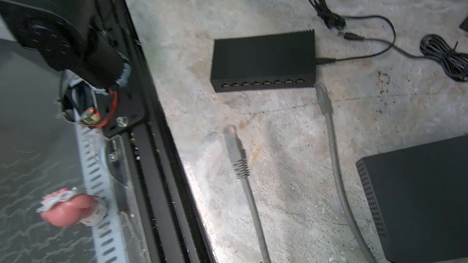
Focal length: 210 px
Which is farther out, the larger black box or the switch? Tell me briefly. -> It would be the switch.
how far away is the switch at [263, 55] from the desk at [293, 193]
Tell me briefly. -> approx 17.3 cm
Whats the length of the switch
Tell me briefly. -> 15.4 cm, roughly.
